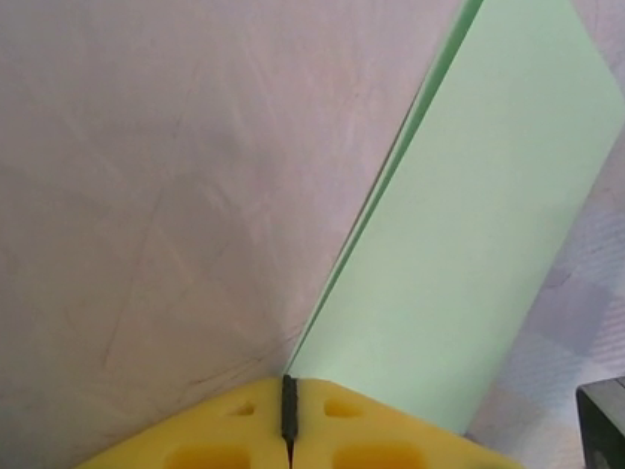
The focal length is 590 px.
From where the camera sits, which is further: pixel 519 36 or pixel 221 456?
pixel 519 36

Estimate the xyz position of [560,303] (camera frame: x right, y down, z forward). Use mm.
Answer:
(87, 24, 211)

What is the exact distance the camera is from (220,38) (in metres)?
0.061

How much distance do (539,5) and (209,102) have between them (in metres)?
0.080

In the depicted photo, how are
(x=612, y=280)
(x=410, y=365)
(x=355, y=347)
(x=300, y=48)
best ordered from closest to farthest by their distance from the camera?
(x=300, y=48), (x=355, y=347), (x=410, y=365), (x=612, y=280)

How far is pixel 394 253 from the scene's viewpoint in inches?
4.23

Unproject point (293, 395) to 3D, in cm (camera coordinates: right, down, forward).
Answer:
(-0.3, 2.2, 8.4)

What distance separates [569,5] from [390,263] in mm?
69

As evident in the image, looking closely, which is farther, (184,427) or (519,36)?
(519,36)

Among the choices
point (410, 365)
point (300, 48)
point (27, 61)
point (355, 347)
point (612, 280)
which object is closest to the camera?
point (27, 61)

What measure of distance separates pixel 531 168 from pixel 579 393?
64 millimetres

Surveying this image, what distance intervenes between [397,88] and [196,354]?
4.8cm

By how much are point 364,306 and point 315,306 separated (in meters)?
0.015

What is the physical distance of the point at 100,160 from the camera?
0.056m

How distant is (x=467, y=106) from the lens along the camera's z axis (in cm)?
10.7

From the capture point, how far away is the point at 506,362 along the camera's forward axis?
0.188m

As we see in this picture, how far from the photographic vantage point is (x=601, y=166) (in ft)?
0.610

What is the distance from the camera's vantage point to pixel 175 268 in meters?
0.069

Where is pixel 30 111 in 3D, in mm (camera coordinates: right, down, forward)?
(-24, -11, 49)

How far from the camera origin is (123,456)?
6.8cm

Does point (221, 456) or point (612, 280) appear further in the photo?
point (612, 280)

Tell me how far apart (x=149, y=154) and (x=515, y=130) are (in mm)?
91

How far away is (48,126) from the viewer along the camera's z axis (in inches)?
2.00
